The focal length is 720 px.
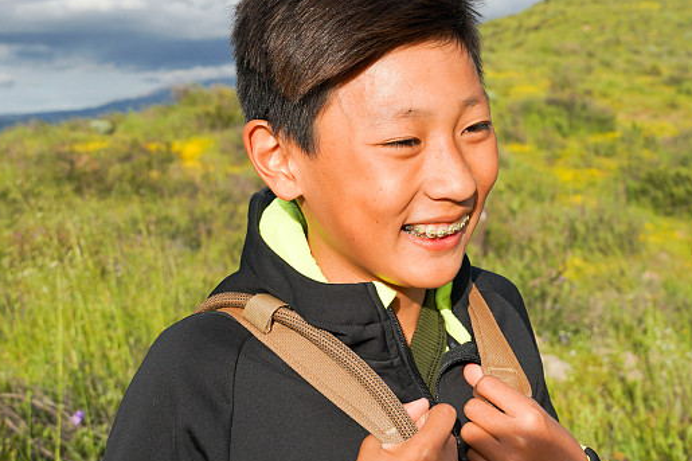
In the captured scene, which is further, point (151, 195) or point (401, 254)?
point (151, 195)

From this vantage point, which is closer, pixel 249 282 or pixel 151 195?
pixel 249 282

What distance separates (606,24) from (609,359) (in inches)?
1417

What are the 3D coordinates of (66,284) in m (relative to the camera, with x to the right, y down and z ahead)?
(-1.44, 0.28, 3.73)

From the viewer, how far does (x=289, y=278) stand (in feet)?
3.79

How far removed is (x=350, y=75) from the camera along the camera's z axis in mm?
1081

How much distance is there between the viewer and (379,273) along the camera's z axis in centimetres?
114

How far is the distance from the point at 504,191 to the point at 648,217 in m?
2.65

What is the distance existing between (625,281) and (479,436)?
7.33 m

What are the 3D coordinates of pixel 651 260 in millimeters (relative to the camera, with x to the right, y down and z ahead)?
(4226, 406, 10015)

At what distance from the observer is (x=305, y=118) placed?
113cm

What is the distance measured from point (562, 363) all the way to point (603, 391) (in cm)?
66

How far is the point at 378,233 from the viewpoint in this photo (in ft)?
3.63

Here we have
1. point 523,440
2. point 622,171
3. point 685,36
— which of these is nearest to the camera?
point 523,440

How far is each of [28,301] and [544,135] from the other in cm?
1557

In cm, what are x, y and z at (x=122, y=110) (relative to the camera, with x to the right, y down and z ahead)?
(-568, -305, 1828)

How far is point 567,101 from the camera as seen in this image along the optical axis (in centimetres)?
1999

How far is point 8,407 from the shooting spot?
2.70m

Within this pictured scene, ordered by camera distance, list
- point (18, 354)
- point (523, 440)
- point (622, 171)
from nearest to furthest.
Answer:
point (523, 440), point (18, 354), point (622, 171)

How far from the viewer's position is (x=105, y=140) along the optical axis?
14280 mm

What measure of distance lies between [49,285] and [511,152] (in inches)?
541

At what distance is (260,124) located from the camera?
1.21 meters

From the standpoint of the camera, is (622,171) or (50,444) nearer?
(50,444)
